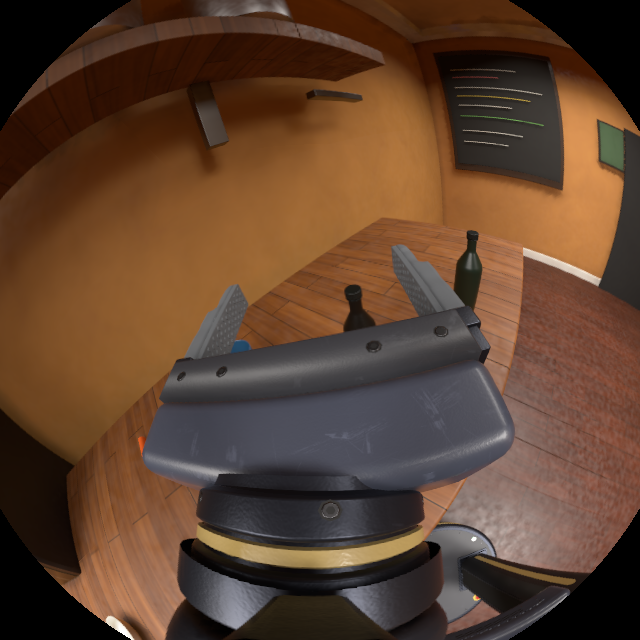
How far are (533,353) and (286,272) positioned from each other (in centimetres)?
196.0

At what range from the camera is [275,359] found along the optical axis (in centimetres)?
6.8

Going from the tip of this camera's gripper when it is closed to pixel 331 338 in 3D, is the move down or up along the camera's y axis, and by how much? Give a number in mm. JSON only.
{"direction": "down", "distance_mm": 36}

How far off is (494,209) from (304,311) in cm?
311.0

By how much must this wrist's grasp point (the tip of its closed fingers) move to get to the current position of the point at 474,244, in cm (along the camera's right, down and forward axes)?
(36.1, -14.4, 25.8)

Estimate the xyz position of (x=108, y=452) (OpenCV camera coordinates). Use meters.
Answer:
(-0.779, 0.488, 0.450)

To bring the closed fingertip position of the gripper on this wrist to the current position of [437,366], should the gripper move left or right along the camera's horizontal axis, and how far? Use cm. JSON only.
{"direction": "right", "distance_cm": 3.5}

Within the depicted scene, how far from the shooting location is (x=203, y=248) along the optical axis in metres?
0.851

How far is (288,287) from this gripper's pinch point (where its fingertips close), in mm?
784

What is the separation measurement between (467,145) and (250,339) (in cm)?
321.4

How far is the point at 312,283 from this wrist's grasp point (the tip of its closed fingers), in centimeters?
75.1

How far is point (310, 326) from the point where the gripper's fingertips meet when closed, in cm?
55.2

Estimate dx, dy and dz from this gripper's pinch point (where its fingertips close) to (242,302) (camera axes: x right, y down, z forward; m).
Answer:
(-0.053, 0.018, 0.004)

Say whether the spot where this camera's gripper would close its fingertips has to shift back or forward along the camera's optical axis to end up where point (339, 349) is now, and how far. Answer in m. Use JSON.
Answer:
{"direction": "back", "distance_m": 0.088}

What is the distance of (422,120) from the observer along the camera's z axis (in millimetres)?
1676

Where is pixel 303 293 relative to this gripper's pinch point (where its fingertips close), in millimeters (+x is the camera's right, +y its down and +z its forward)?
(-59, -71, 702)

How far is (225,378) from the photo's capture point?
2.64 inches

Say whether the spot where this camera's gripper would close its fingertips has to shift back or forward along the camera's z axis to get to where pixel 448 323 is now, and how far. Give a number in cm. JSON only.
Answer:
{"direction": "back", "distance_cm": 9.3}

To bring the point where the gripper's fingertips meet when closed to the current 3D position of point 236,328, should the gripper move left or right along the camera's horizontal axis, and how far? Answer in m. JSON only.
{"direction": "left", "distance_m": 0.051}

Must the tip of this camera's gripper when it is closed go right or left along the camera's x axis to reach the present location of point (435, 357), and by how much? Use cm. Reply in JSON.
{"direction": "right", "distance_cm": 3.4}
